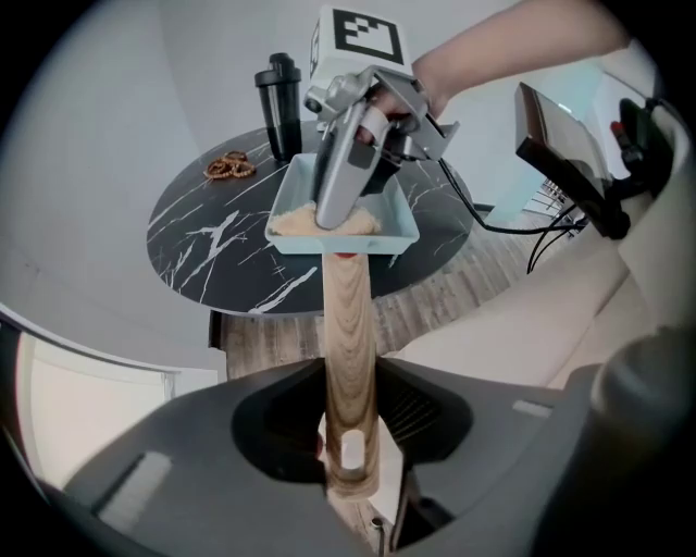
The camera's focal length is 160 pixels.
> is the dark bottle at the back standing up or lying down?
standing upright
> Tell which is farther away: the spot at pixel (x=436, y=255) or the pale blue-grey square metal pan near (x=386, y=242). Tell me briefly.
That's the spot at pixel (x=436, y=255).
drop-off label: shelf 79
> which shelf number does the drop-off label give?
the label says shelf 79.
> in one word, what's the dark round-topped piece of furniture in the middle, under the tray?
table
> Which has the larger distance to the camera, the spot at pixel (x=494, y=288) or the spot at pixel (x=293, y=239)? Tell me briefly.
The spot at pixel (x=494, y=288).
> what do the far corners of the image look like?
dark, blacked out
